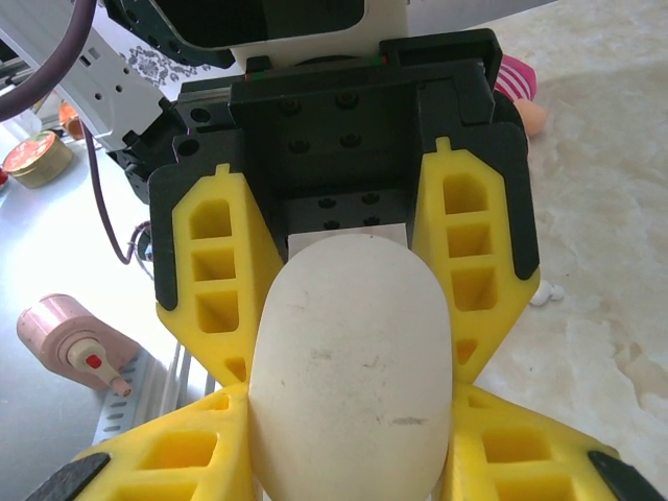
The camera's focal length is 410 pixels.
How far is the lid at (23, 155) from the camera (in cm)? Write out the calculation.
Physical span ≈ 9.6 cm
Edge pixels: (7, 171), (50, 131)
Span in the image = √((50 − 7)² + (171 − 131)²) = 59 px
Distance from the camera = focal length × physical span ÷ span in the image = 410 × 9.6 ÷ 59 = 66.7 cm
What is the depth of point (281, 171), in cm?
13.7
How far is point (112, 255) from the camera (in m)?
0.52
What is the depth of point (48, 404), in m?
0.41
